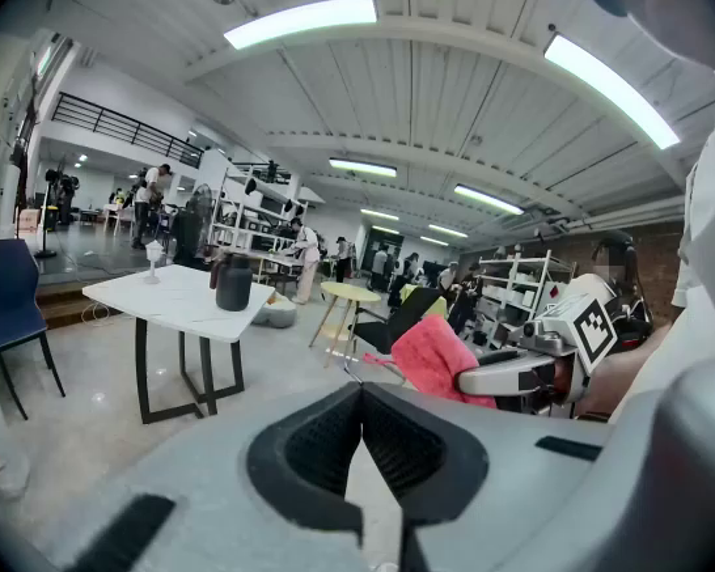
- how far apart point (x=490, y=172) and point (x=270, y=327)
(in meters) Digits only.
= 3.79
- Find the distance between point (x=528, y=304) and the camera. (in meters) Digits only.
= 2.67
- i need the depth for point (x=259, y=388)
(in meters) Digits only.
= 1.28
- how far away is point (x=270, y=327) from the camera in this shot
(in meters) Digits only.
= 2.22
